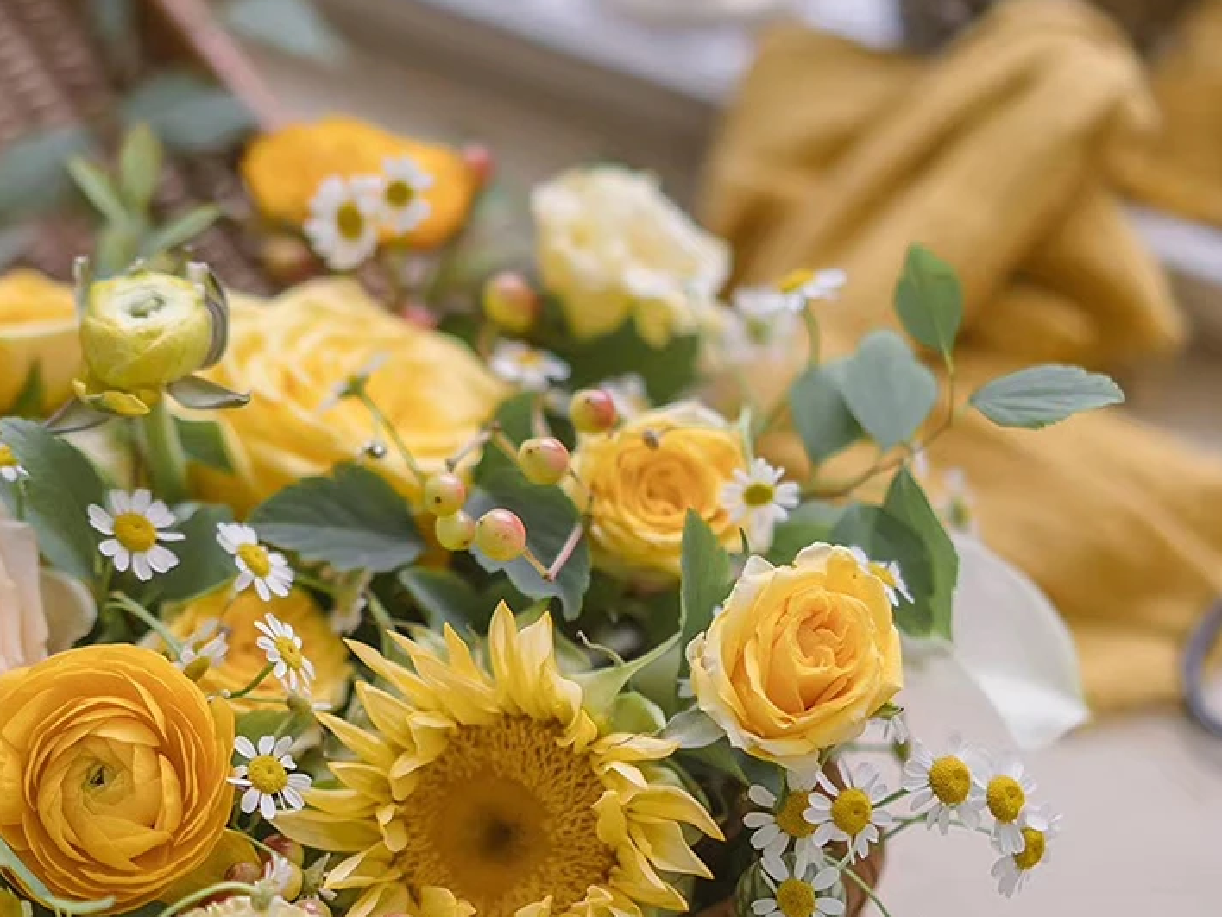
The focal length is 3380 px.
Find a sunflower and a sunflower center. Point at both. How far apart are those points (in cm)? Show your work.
Sunflower: pixel (496, 812), depth ≈ 74.7 cm
Sunflower center: pixel (506, 821), depth ≈ 74.7 cm
Difference in the image plane ≈ 0.3 cm
Depth difference = 74.7 − 74.7 = 0.0 cm
Distance = √(difference in the image plane² + depth difference²) = √(0.3² + 0.0²) = 0.3 cm
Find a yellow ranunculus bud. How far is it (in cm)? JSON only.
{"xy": [104, 771], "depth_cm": 72.0}
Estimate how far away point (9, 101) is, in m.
1.093
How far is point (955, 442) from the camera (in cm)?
99.5
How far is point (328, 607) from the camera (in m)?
0.809
